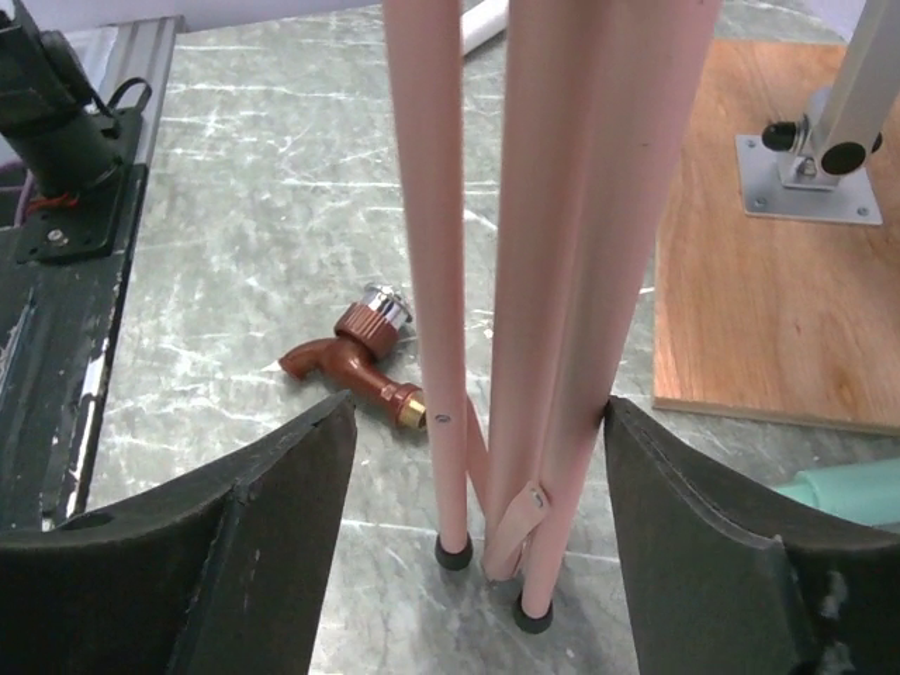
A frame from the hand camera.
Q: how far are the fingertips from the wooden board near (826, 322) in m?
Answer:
About 0.333 m
